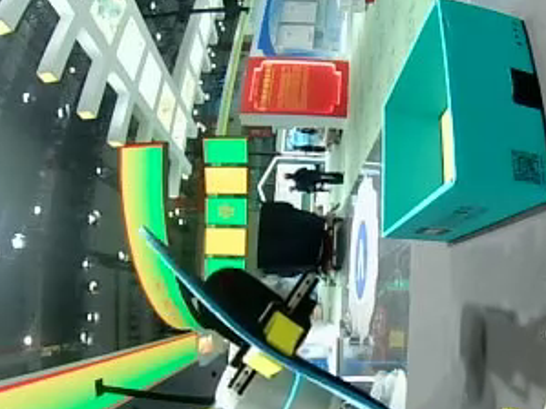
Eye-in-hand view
the spot at (x=132, y=216) depth value:
7.42m
viewer distance to the spot at (x=75, y=30):
5.61m
nearer item, the spot at (x=156, y=125) vs the spot at (x=399, y=121):
the spot at (x=399, y=121)
the spot at (x=172, y=123) range from camera:
8.47m
the spot at (x=52, y=190) camera range:
5.88m
